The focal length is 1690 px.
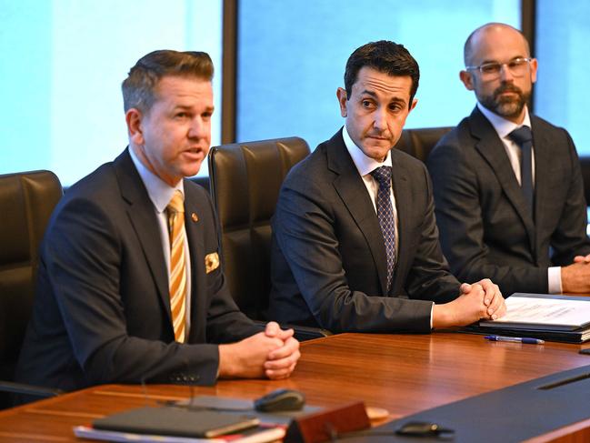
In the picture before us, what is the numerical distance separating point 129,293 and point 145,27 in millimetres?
3703

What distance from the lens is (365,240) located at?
517 centimetres

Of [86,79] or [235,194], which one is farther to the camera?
[86,79]

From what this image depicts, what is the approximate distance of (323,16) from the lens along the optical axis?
8759 millimetres

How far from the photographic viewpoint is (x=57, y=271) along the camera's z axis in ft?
12.5

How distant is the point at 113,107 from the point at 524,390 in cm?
381

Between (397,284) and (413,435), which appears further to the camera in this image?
(397,284)

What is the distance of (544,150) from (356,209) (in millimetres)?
1678

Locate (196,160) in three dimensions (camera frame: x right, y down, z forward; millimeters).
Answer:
(-230, -143, 3962)

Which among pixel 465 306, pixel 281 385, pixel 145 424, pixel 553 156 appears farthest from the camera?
pixel 553 156

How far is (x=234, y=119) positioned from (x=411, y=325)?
3883 millimetres

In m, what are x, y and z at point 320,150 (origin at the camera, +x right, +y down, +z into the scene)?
(0.08, -0.22, 5.34)

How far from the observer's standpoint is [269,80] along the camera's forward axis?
8543mm

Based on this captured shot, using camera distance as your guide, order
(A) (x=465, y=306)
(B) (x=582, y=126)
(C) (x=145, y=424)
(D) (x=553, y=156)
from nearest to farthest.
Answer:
(C) (x=145, y=424) < (A) (x=465, y=306) < (D) (x=553, y=156) < (B) (x=582, y=126)

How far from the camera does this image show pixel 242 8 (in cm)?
834

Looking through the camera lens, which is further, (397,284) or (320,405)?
(397,284)

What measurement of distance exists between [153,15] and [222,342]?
132 inches

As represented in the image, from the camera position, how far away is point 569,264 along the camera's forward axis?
6.83 m

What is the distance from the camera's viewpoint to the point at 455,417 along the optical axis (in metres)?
3.38

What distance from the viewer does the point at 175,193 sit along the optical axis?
4120mm

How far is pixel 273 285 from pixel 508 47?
182 cm

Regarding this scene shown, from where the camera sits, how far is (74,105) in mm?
6962

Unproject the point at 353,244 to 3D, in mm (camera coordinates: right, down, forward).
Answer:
(178, 70, 5164)
